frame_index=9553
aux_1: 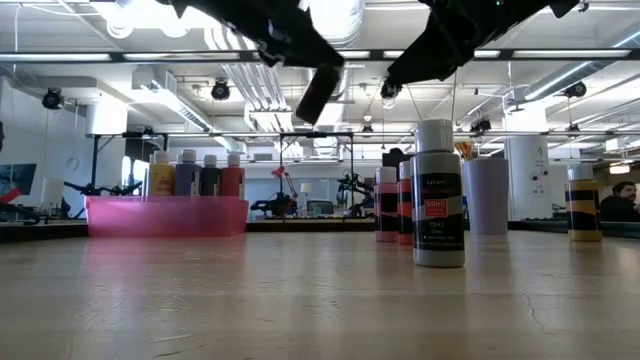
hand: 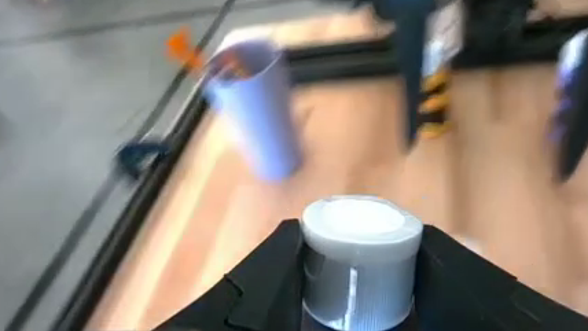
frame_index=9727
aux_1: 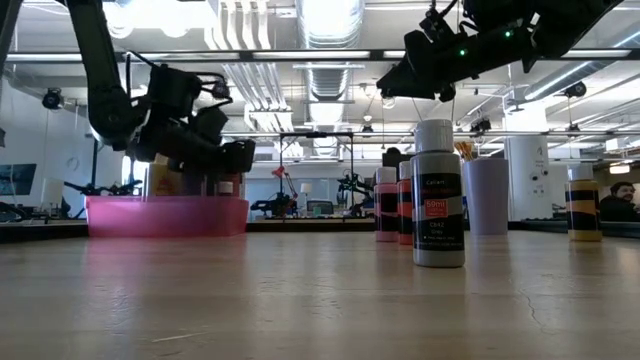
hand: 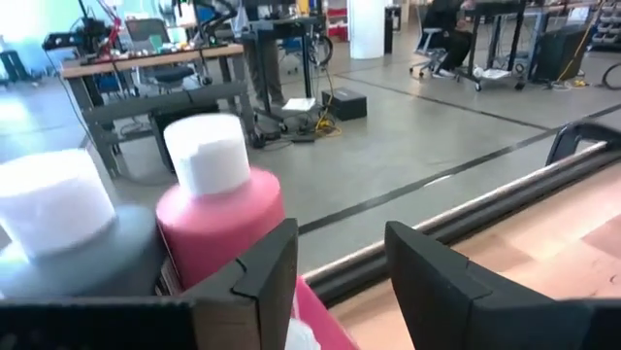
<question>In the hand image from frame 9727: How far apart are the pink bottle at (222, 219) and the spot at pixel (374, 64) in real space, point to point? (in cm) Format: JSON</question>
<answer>{"result_cm": 562.7}</answer>
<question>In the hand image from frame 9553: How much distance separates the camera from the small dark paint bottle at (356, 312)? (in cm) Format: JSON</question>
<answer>{"result_cm": 8.9}</answer>
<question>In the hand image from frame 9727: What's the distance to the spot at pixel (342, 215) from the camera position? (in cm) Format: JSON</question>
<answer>{"result_cm": 176.8}</answer>
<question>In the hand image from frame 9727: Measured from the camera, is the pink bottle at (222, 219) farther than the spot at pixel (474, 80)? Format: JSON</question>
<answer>{"result": false}</answer>
